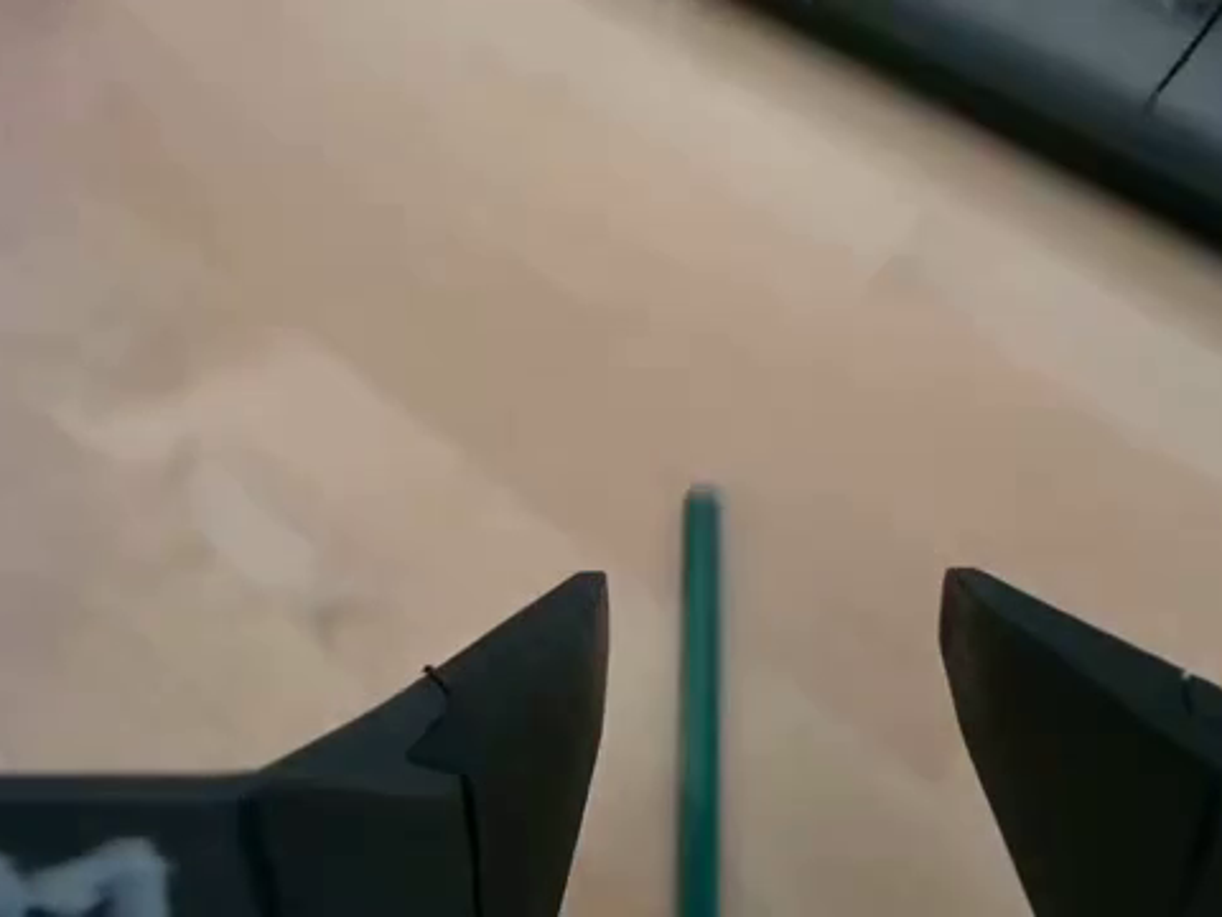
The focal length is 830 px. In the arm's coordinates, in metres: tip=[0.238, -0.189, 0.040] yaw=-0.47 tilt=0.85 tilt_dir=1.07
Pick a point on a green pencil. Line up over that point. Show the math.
Green pencil: pixel (698, 650)
Going straight down, the gripper lands at: (739, 690)
Error right in the image ≈ -0.008 m
Error up in the image ≈ 0.008 m
Image right, in the arm's axes = (cos(yaw), sin(yaw)) = (cos(-0.47), sin(-0.47)) = (0.892, -0.453)
Image up, in the arm's axes = (-sin(yaw), cos(yaw)) = (0.453, 0.892)
Move = error right · image right + error up · image up = -0.008 · (0.892, -0.453) + 0.008 · (0.453, 0.892) = (-0.004, 0.011) m
Goal = tip + move = (0.238, -0.189) + (-0.004, 0.011) = (0.234, -0.178) m
Distance to move = √((-0.004)² + 0.011²) = 0.012 m
Lined up already (within 0.02 m)? 0.012 < 0.02, so yes
